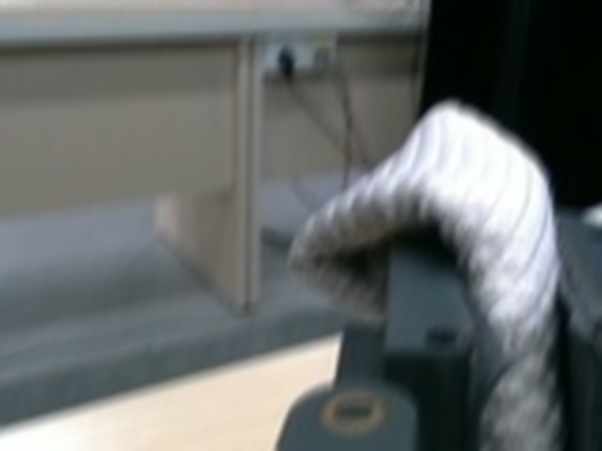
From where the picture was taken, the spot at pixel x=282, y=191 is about 267 cm away.
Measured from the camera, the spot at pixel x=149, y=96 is 175 cm away.
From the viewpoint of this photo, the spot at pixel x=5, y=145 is 167 cm away.
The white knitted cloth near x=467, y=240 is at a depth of 9 cm.
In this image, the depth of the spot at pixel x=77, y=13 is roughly 162 cm.
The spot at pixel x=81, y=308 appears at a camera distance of 208 cm.
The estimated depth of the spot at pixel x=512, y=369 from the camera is 8 cm.
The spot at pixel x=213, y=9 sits 173 cm from the camera.
